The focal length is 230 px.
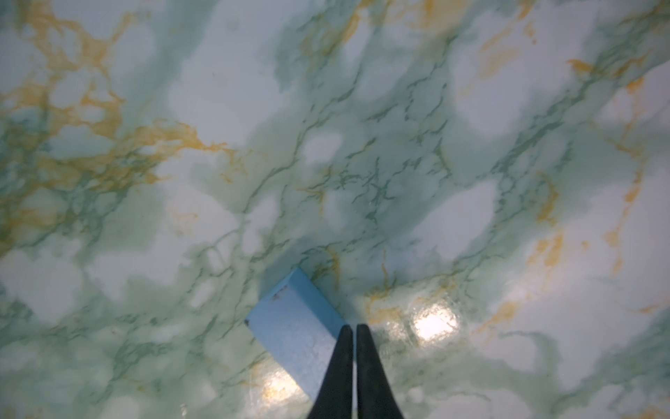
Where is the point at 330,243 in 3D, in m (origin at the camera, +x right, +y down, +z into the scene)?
(-0.008, 0.016, 0.108)

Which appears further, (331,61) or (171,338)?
(171,338)

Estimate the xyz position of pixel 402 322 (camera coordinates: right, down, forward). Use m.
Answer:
(0.026, 0.052, 0.111)

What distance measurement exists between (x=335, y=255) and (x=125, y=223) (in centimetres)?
10.3

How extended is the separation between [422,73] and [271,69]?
6.3 centimetres

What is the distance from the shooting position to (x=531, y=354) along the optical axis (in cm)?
10.9

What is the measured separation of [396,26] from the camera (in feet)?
0.311

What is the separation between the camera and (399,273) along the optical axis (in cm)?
10.8

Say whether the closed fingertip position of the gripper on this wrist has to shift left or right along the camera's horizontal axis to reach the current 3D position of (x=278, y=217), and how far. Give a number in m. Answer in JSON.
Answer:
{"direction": "left", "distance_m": 0.032}

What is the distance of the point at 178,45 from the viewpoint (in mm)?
101

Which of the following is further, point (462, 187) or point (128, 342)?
point (128, 342)

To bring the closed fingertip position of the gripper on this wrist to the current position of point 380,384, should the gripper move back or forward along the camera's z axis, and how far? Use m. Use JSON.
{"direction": "back", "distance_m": 0.030}

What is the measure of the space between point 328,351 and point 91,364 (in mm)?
136

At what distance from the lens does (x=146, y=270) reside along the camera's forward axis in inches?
4.56

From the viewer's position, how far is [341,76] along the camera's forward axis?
9.8 cm

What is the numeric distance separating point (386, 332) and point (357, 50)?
11.8 cm

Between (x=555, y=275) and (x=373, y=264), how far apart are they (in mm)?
80

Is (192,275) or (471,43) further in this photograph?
(192,275)

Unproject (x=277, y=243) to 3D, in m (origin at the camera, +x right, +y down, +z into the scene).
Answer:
(-0.033, 0.017, 0.110)

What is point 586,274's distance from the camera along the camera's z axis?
10.3 centimetres

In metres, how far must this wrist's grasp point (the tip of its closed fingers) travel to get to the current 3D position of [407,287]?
0.034

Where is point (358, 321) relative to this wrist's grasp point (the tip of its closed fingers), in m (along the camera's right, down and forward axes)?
(0.005, 0.001, 0.017)

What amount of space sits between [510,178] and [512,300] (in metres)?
0.051

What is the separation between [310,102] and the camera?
10.0 centimetres

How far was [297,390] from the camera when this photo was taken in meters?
0.064
